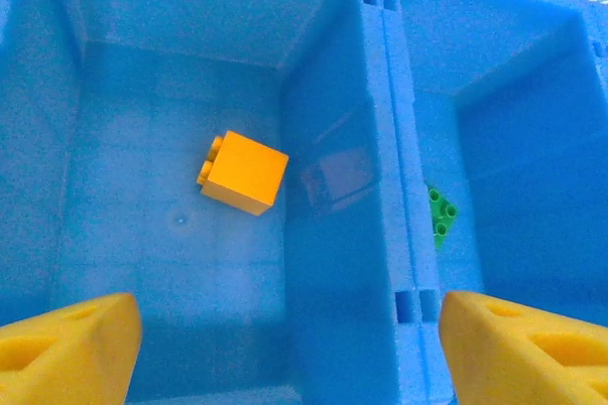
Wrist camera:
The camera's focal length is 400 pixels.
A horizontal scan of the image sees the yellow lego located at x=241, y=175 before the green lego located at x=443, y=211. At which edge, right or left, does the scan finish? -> right
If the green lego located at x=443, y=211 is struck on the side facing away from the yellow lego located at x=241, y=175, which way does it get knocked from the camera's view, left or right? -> left
